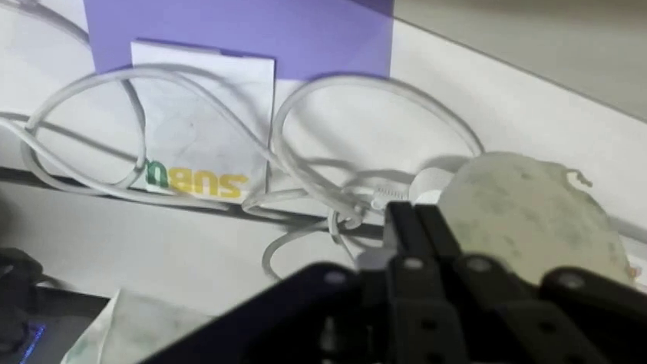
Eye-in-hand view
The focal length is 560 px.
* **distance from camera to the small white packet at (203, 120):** 20.0 in
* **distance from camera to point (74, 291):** 27.0 in
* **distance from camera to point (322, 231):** 22.5 in
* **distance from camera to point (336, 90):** 19.1 in
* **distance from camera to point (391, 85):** 18.7 in
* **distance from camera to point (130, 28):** 18.7 in
